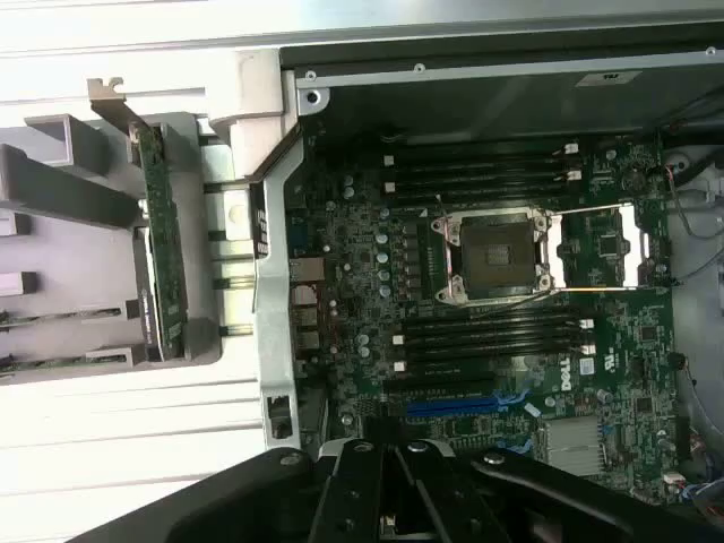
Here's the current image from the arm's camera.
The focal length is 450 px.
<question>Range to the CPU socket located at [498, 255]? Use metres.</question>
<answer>0.354 metres.</answer>
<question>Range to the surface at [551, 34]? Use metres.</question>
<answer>0.204 metres.</answer>
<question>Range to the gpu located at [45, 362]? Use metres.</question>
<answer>0.356 metres.</answer>
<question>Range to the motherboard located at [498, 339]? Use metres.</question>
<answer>0.356 metres.</answer>
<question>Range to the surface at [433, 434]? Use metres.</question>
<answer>0.357 metres.</answer>
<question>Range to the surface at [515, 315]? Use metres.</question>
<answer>0.356 metres.</answer>
